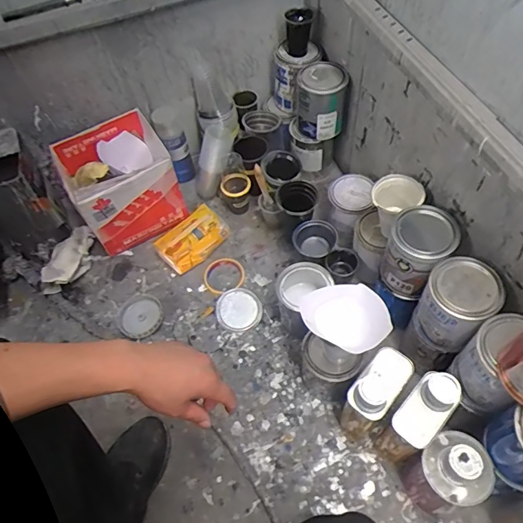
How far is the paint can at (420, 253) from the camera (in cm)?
79.4
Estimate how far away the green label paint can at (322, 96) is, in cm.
102.5
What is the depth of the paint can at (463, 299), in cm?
73.5
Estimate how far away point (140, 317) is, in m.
0.98
